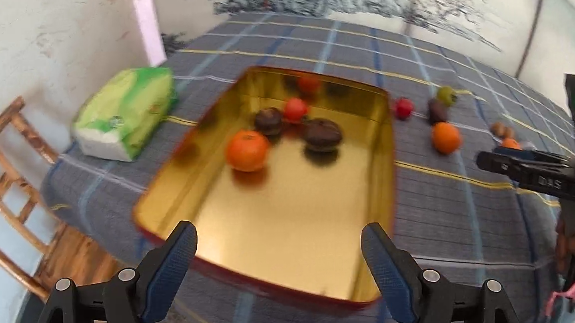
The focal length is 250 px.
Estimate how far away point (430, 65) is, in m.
0.45
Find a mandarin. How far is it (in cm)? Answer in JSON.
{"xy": [247, 151], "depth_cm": 21.9}
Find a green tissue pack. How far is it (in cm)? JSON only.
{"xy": [125, 113], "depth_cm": 24.2}
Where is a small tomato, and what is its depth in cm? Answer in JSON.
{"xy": [295, 109], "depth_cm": 27.0}
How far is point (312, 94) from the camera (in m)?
0.30
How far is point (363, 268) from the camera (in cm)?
17.4
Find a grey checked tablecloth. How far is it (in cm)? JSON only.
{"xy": [453, 207], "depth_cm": 20.7}
